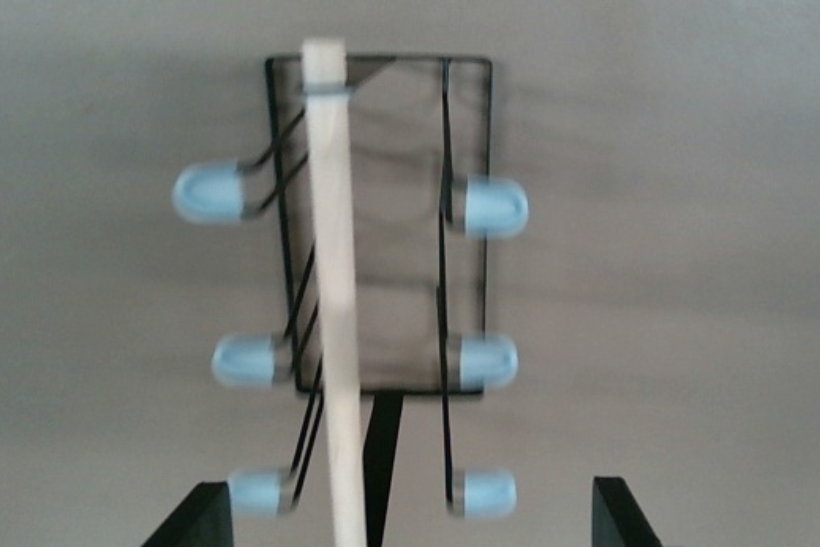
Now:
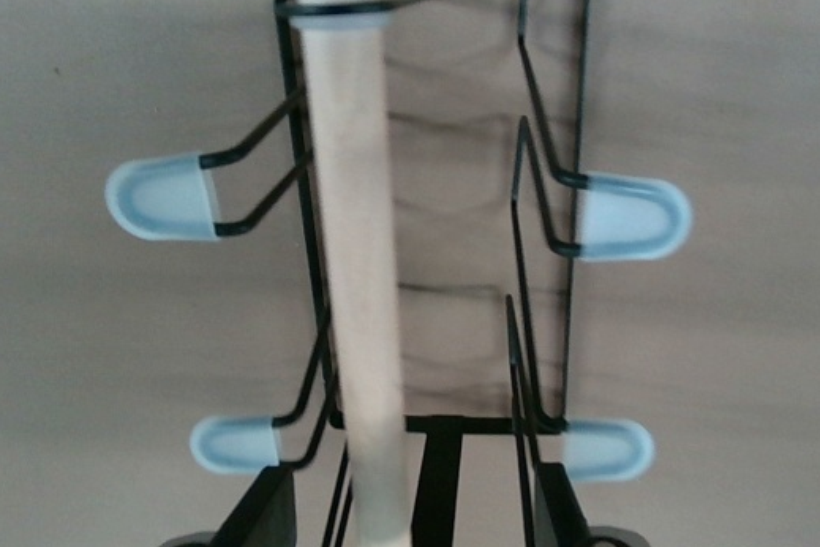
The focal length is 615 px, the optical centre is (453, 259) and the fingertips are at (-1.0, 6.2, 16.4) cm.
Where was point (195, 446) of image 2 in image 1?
[216, 363]
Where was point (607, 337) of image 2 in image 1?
[515, 319]
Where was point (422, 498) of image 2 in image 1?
[370, 442]
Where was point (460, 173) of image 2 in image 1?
[400, 191]
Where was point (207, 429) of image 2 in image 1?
[225, 347]
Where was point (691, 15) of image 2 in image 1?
[565, 79]
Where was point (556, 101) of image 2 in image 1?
[472, 138]
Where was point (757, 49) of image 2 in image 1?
[612, 105]
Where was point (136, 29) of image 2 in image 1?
[155, 79]
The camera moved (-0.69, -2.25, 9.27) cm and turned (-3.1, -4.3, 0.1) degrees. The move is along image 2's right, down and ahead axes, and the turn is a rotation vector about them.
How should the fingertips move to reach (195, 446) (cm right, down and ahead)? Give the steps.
Match in image 1: (216, 363)
Lens distortion: small
Without the rotation = (216, 363) rotated by (3.1, 4.3, -0.1) degrees = (269, 327)
Parallax in y = 327 - 446 = -119 px
Pixels from centre = 327 - 259 = 68 px
Depth = (focal length * move down - pixels from centre * move ahead) / parallax = (615 * (-2.25) - 68 * 9.27) / (-119) = (-1383.75 - 630.36) / (-119) = -2014.11 / (-119) = 16.9 cm
Right of the camera = (x - centre x) * depth / focal length = (195 - 453) * 16.9 / 615 = -7.1 cm
Down from the camera = (y - centre y) * depth / focal length = (446 - 259) * 16.9 / 615 = 5.1 cm
Offset = (right, down, depth) - fingertips = (-7.1, 5.1, 16.9) - (-1.0, 6.2, 16.4) = (-6.1, -1.1, 0.5) cm
Would the fingertips close on that exact spot? no
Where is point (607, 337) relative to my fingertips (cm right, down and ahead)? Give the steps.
Match in image 1: (515, 319)
Lens distortion: small
Without the rotation = (515, 319) rotated by (3.1, 4.3, -0.1) degrees = (562, 286)
Parallax in y = 286 - 337 = -51 px
Pixels from centre = 286 - 259 = 27 px
Depth = (focal length * move down - pixels from centre * move ahead) / parallax = (615 * (-2.25) - 27 * 9.27) / (-51) = (-1383.75 - 250.29) / (-51) = -1634.04 / (-51) = 32.0 cm
Right of the camera = (x - centre x) * depth / focal length = (607 - 453) * 32.0 / 615 = 8.0 cm
Down from the camera = (y - centre y) * depth / focal length = (337 - 259) * 32.0 / 615 = 4.1 cm
Offset = (right, down, depth) - fingertips = (8.0, 4.1, 32.0) - (-1.0, 6.2, 16.4) = (9.0, -2.1, 15.6) cm
Would the fingertips close on that exact spot? no
